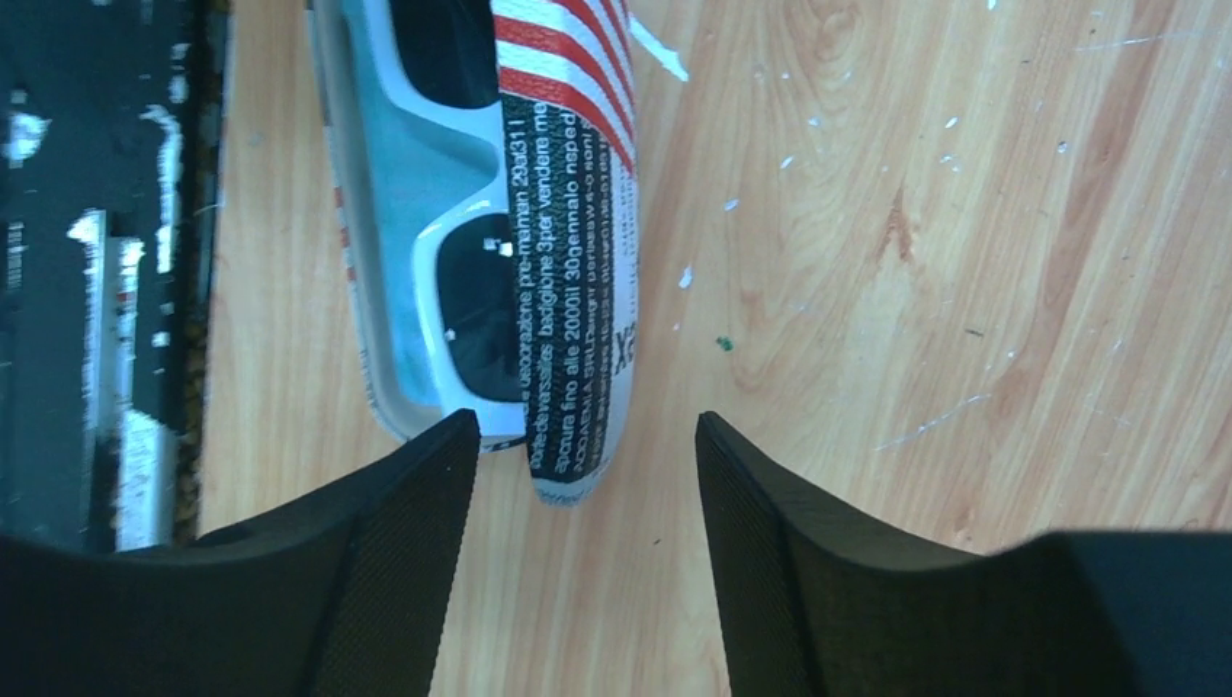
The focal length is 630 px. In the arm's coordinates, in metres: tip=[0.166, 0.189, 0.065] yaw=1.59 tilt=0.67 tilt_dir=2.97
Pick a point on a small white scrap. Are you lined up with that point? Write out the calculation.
Small white scrap: at (669, 58)
Spot straight below the gripper: (585, 426)
Offset right in the image ~ 0.030 m
Offset up in the image ~ 0.093 m
Image right, in the arm's axes = (cos(yaw), sin(yaw)) = (cos(1.59), sin(1.59)) = (-0.019, 1.000)
Image up, in the arm's axes = (-sin(yaw), cos(yaw)) = (-1.000, -0.019)
Move = offset right * image right + offset up * image up = 0.030 * (-0.019, 1.000) + 0.093 * (-1.000, -0.019) = (-0.094, 0.028) m
Target = tip + move = (0.166, 0.189) + (-0.094, 0.028) = (0.072, 0.217) m
Length of the move = sqrt((-0.094)**2 + 0.028**2) = 0.098 m
Lined up (within 0.02 m)? 0.098 >= 0.02, so no
